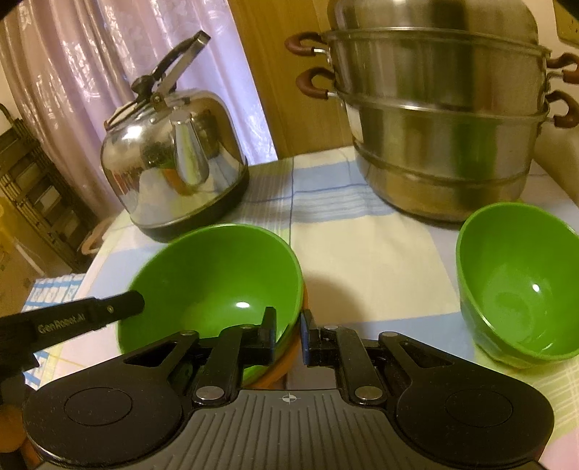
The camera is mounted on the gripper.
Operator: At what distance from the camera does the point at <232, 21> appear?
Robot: 880 millimetres
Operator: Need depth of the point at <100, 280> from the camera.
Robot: 382 millimetres
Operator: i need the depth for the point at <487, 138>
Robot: 187 millimetres
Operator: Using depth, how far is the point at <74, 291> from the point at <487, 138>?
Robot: 1283 millimetres
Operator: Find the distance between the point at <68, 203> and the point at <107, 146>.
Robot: 1980 millimetres
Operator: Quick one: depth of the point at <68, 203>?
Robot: 1619 millimetres
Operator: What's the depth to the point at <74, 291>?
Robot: 848 millimetres
